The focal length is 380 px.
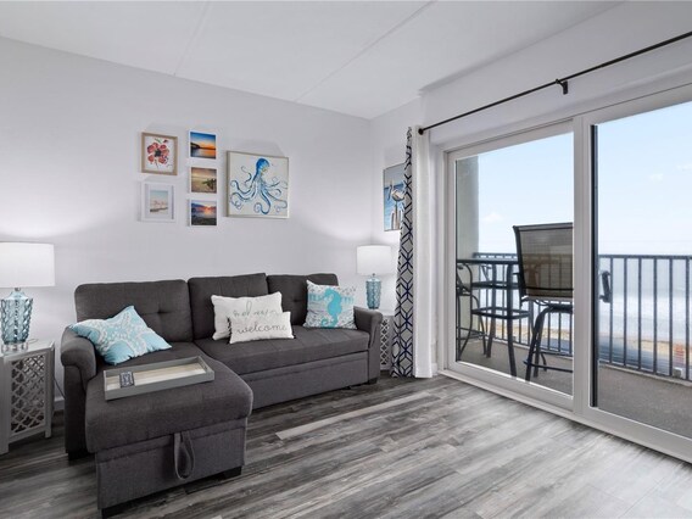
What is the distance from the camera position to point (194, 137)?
324 cm

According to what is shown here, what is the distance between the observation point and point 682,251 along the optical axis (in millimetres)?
2238

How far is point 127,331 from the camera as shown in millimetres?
2398

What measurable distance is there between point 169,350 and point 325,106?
8.92ft

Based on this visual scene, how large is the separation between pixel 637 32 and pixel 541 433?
2410 mm

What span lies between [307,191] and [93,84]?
75.7 inches

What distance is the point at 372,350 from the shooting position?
317cm

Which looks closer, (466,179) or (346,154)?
(466,179)

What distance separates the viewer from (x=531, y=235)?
2.91m

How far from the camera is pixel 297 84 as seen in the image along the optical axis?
3.35 metres

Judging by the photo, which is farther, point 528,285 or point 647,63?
point 528,285

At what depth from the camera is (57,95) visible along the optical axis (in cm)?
274

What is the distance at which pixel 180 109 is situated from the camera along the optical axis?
319cm

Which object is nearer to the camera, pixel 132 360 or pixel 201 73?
pixel 132 360

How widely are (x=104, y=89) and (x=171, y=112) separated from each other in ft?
1.57

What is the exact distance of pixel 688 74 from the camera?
2.06 meters

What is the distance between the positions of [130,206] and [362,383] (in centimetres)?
235

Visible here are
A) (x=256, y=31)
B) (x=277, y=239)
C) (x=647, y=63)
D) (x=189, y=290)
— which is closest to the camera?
(x=647, y=63)

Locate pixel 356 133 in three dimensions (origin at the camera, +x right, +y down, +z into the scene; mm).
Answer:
(112, -1383, 4189)

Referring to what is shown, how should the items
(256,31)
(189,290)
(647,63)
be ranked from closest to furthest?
1. (647,63)
2. (256,31)
3. (189,290)

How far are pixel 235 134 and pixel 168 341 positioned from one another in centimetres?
188

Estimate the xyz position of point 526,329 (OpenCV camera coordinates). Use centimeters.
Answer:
(145, 56, 308)

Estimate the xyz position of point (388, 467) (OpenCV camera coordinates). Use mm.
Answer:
(219, 1087, 2001)
